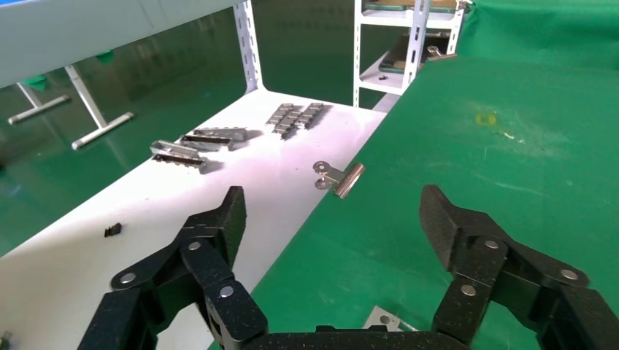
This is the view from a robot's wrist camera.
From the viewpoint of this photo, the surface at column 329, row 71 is 2.609 metres away.
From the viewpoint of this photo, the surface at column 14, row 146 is 2.365 metres away.
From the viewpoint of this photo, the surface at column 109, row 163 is 2.111 metres away.
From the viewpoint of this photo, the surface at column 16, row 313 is 0.441 metres away.
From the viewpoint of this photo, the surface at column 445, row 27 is 1.266 metres away.
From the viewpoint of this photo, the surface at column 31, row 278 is 0.485 metres away.
